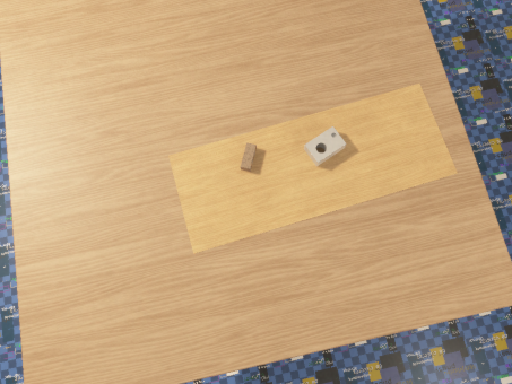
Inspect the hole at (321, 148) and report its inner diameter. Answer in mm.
approx. 21 mm

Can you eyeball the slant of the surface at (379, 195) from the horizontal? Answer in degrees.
approx. 2°

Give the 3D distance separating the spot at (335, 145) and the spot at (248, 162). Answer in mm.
approx. 178 mm

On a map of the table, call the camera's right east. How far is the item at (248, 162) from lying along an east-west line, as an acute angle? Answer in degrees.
approx. 76°

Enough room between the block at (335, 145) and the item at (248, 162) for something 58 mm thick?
yes

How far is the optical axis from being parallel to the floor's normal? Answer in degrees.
approx. 13°

